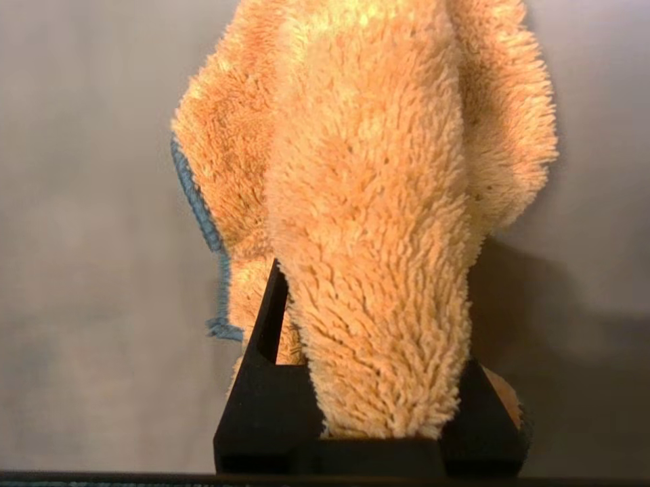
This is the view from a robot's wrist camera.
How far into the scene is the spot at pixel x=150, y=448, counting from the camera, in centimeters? Approx. 17.3 centimeters.
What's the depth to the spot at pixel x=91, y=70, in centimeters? Approx. 15.9 centimeters.
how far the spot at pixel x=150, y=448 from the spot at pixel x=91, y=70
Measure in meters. Approx. 0.149 meters.
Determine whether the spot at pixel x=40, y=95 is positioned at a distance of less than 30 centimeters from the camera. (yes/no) Yes.
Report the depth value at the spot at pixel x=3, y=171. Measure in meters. Approx. 0.172 meters.
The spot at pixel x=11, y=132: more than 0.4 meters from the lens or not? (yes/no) No.
